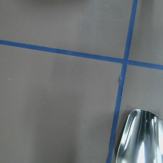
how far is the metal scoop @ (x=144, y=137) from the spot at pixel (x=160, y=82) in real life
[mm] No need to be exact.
117 millimeters.
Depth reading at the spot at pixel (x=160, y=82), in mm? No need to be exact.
335 millimeters.
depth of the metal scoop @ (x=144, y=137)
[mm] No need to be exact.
314 millimeters.
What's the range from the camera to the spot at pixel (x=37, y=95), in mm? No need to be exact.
335 millimeters.
